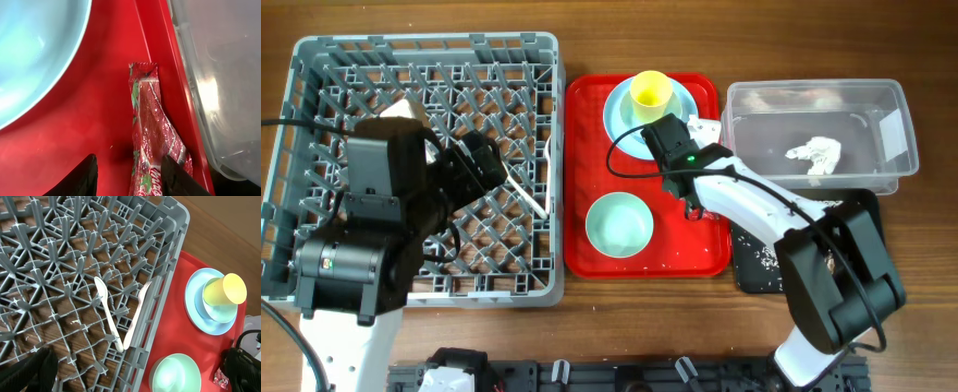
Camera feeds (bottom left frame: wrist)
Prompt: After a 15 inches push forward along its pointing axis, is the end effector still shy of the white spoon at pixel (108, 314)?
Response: No.

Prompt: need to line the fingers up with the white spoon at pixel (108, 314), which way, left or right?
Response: Left.

